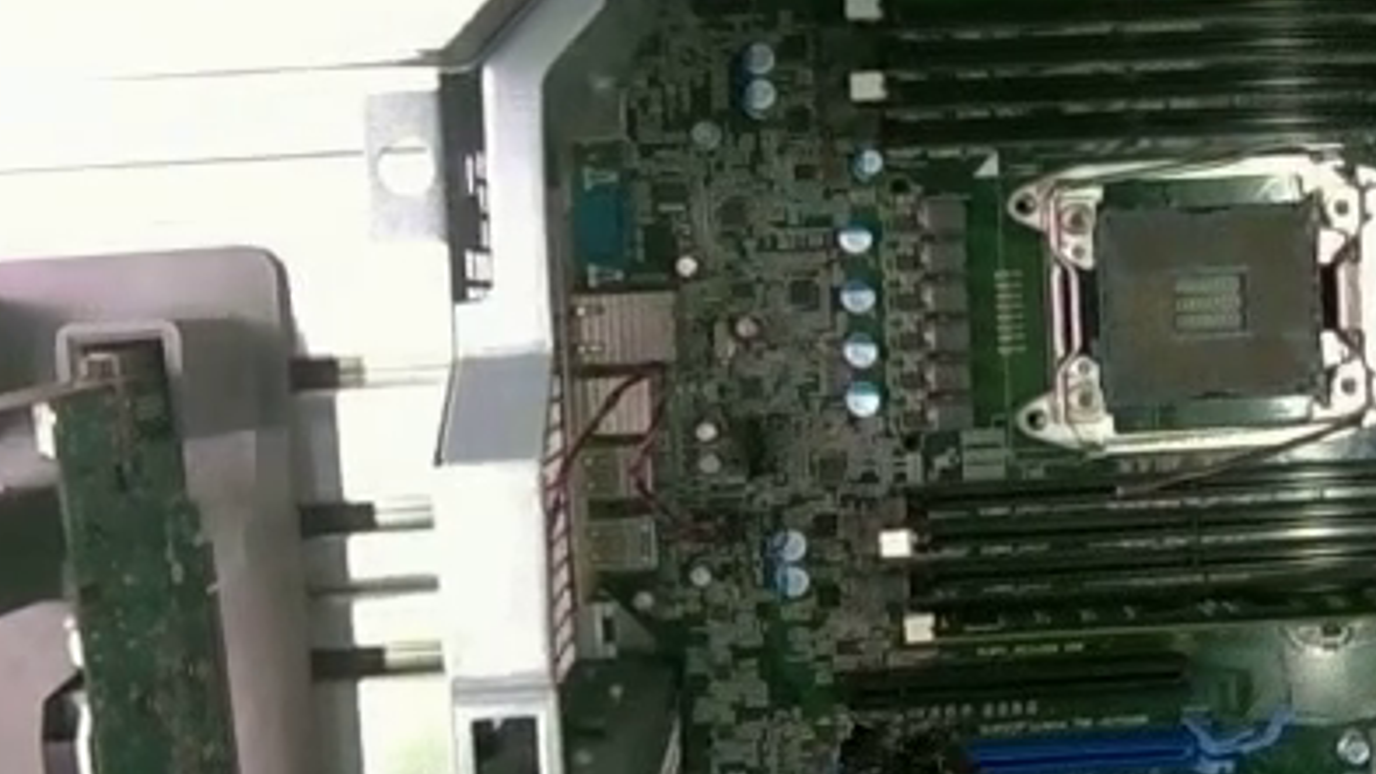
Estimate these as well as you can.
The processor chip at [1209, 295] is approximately 58 mm in width.
